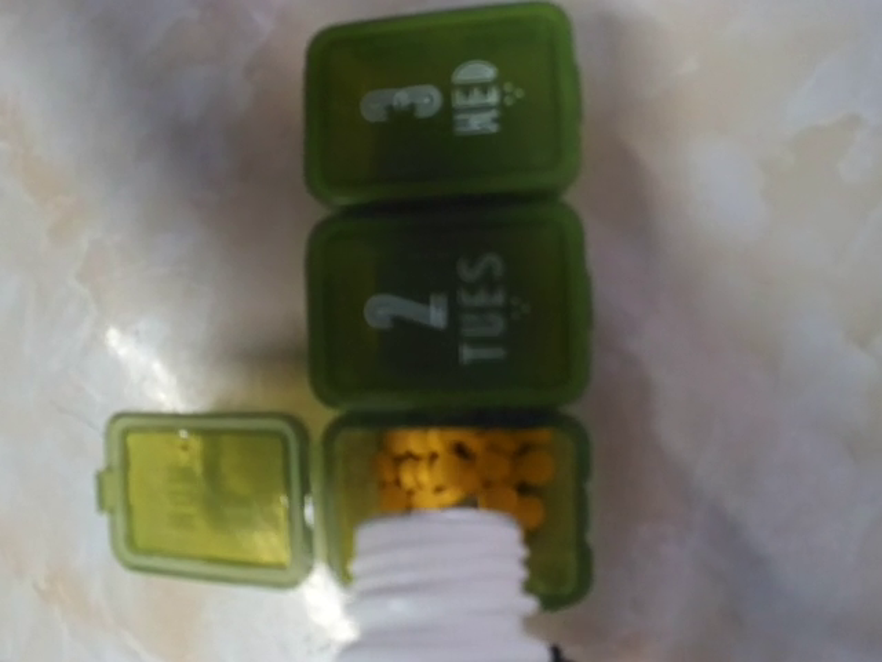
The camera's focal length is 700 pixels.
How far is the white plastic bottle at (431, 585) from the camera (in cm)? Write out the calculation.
True size ≈ 2.1 cm
Endpoints: (353, 585), (521, 585)
Size in the image = 521 − 353 = 168 px
Depth = focal length × true size / size in the image = 700 × 2.1 / 168 = 8.8 cm
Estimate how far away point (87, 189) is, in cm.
14.1
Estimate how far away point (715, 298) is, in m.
0.112
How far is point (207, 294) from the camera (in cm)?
13.3
